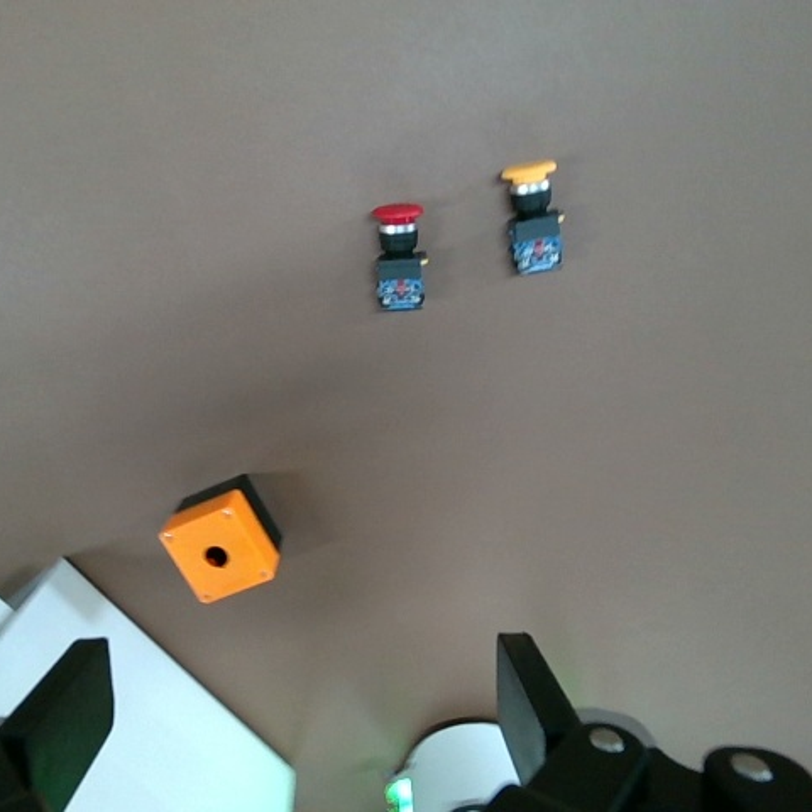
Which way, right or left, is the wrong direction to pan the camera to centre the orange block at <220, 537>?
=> right
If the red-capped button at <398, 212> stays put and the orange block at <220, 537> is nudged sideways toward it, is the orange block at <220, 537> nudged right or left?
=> right
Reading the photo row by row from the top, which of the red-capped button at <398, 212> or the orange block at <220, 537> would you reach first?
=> the red-capped button
